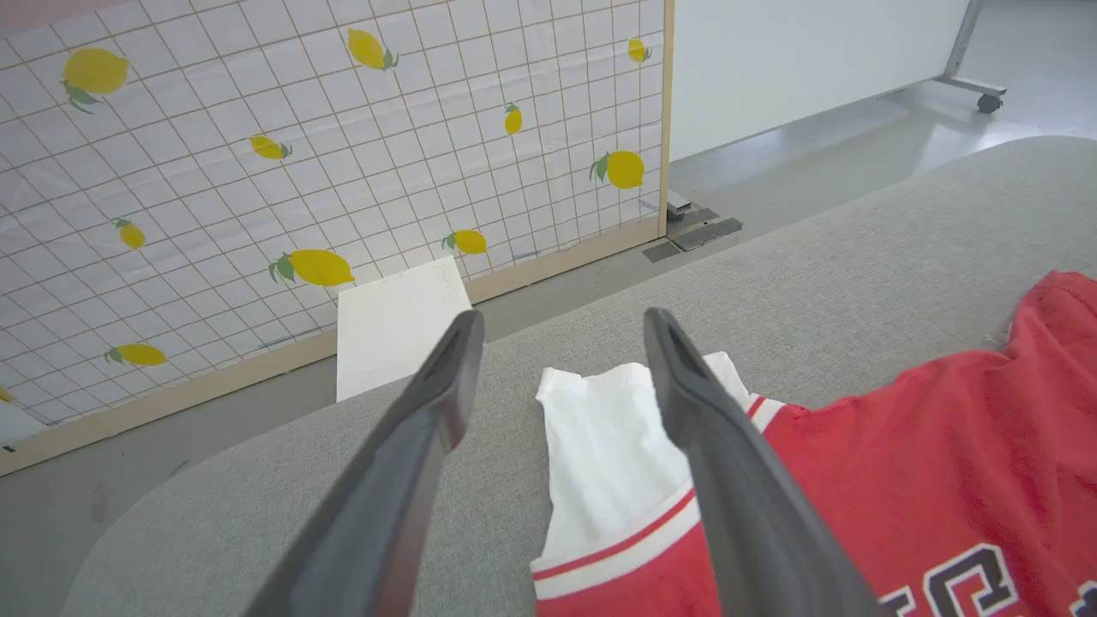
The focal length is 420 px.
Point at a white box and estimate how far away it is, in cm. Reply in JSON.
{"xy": [398, 338], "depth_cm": 66.2}
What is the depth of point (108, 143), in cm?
52.0
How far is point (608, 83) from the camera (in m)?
0.72
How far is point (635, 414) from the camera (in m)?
0.26
